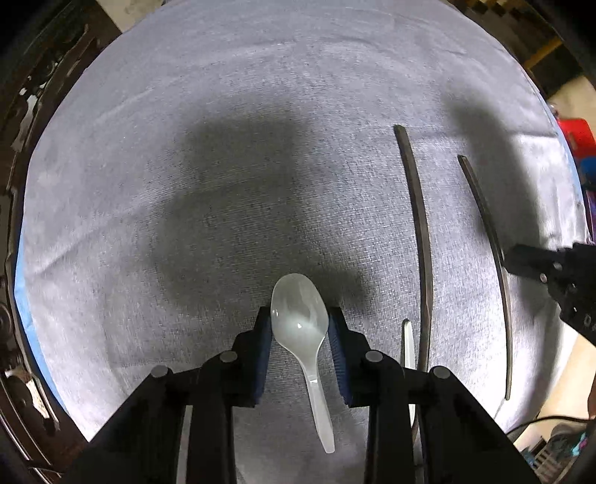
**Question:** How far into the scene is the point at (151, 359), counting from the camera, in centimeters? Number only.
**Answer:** 13.9

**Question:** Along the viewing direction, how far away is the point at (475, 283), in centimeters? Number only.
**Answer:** 13.9

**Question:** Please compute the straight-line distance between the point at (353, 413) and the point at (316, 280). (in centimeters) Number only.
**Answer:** 10.4

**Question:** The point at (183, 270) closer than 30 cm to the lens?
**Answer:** Yes

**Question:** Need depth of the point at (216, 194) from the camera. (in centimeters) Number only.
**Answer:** 13.8

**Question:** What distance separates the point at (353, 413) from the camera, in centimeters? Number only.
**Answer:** 13.4

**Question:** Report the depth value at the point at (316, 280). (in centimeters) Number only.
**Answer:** 13.8

